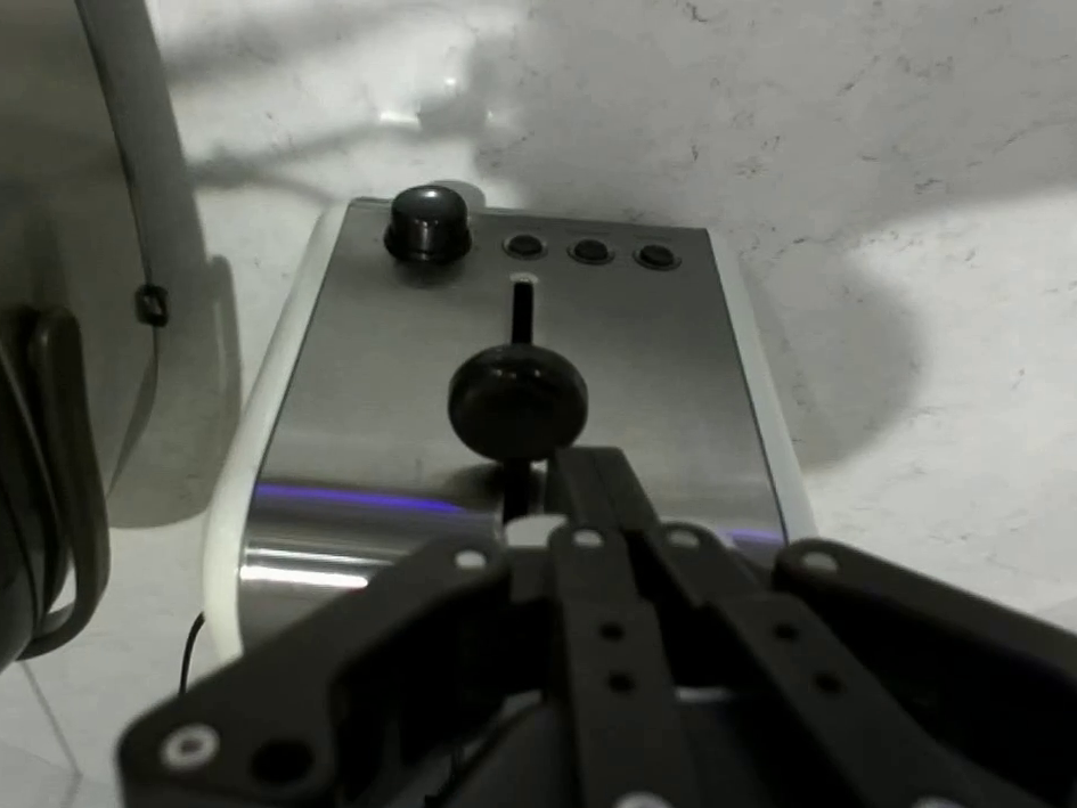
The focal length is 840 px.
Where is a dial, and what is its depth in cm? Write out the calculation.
Location: (429, 222)
Endpoints: (388, 225), (468, 225)
Apparent size = 468 - 388 = 80 px
Physical size ≈ 2.7 cm
Depth = focal length × physical size / apparent size = 840 × 2.7 / 80 = 28.4 cm
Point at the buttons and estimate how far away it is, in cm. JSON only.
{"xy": [590, 251], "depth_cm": 28.3}
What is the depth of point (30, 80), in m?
0.23
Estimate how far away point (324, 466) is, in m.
0.21
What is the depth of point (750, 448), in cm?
22.2
